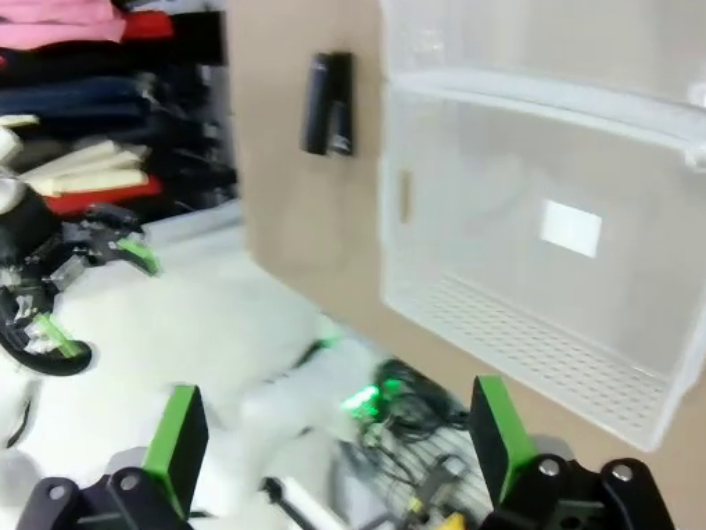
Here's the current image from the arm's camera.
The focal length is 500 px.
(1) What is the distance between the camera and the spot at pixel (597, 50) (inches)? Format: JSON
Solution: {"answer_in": 12.5}
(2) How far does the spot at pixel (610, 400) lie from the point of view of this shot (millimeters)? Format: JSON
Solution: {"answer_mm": 346}
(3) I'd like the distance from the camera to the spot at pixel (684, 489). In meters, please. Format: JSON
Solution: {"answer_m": 0.350}
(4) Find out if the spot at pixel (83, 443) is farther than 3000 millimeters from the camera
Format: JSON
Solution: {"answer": false}
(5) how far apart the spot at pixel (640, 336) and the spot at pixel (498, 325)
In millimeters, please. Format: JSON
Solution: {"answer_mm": 130}
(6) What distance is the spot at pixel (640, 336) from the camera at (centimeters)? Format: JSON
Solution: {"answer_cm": 36.1}
